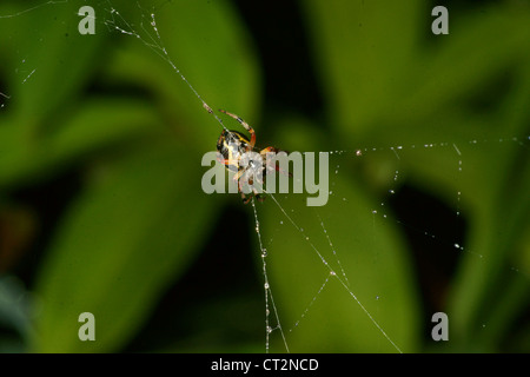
Query: please estimate depth for the green leaf @ (x=120, y=251)
(a) 0.140 metres (b) 0.082 metres (c) 0.048 metres (d) 0.029 metres
Result: (a) 0.140 metres
Query: Distance of the spot at pixel (x=515, y=172) from the lens?
(a) 0.157 metres (b) 0.103 metres (c) 0.068 metres
Result: (a) 0.157 metres
Query: Say the depth of the spot at pixel (x=74, y=297).
(a) 0.136 metres (b) 0.292 metres (c) 0.064 metres
Result: (a) 0.136 metres
Query: Distance of the spot at pixel (x=395, y=106) from the lens?
(a) 0.153 metres (b) 0.109 metres
Result: (a) 0.153 metres
Query: Can you tell how far the spot at pixel (x=95, y=251) is from the camera?
(a) 0.221 metres (b) 0.139 metres
Result: (b) 0.139 metres
